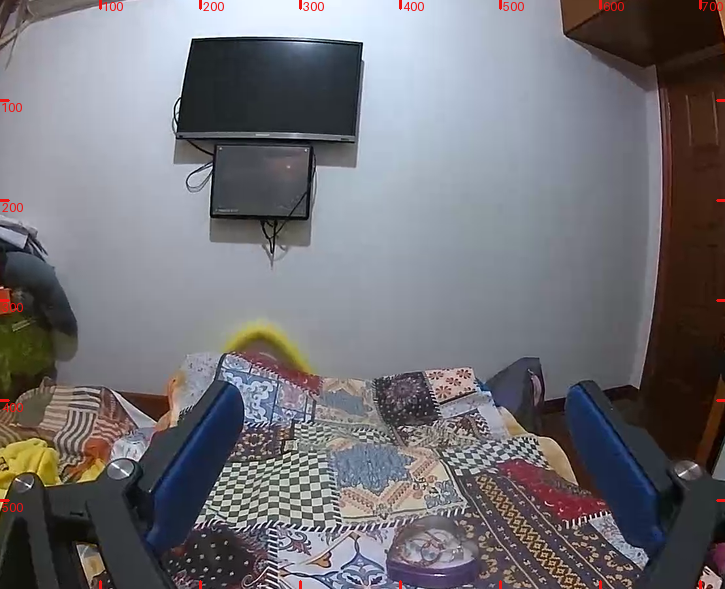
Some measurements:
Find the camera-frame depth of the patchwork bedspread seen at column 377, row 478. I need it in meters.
About 0.53 metres
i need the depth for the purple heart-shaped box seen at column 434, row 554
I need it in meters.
About 0.37 metres
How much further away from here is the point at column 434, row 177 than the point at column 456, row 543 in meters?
About 1.24 metres
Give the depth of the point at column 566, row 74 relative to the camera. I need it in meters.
About 1.63 metres
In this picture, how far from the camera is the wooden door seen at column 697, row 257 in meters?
About 1.51 metres
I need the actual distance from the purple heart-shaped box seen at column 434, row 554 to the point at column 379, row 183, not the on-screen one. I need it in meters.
About 1.43 metres
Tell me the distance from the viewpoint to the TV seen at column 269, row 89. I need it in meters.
About 1.40 metres
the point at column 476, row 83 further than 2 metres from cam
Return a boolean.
False
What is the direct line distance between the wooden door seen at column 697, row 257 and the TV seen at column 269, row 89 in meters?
About 2.16 metres
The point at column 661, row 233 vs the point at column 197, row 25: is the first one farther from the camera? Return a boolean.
True
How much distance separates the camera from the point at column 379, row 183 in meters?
About 1.59 metres
